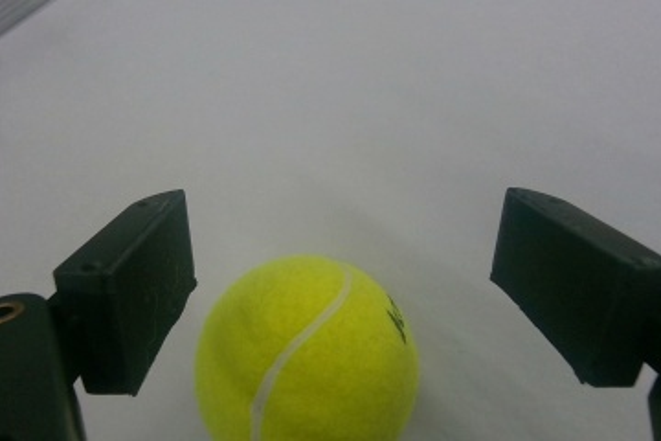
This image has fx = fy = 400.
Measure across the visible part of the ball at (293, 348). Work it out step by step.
Physical span: about 6.0 cm
Opposite edges: (199, 348), (415, 348)
Span in the image = 415 - 199 = 216 px
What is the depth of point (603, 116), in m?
0.179
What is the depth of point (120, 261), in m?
0.068
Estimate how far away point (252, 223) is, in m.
0.185
